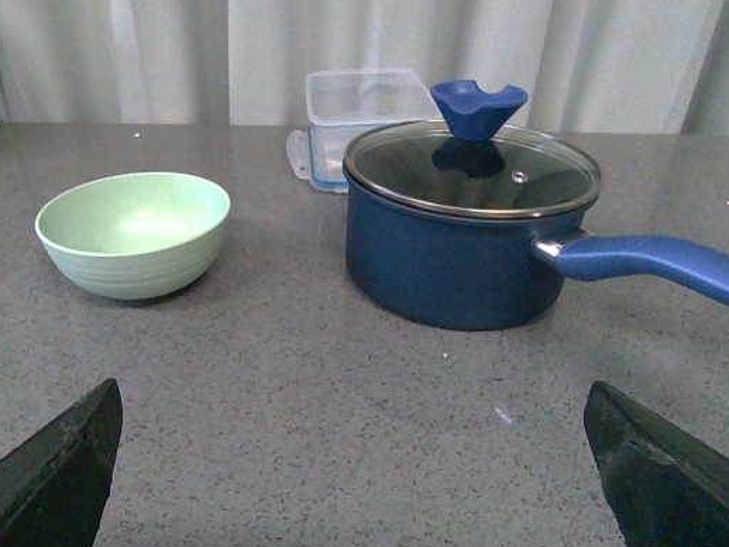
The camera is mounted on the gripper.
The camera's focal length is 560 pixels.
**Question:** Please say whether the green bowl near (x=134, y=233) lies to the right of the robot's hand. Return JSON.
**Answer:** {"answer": false}

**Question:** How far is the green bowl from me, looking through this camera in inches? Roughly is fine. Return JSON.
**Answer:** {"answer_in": 18}

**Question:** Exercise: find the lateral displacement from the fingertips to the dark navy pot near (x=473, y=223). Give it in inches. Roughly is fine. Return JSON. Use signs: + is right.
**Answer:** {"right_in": 4}

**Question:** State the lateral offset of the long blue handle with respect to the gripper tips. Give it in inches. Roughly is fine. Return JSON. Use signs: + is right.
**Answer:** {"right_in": 6}

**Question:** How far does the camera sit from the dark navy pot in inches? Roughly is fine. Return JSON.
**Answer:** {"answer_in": 12}

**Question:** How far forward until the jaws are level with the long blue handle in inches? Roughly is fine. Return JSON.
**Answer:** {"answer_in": 6}

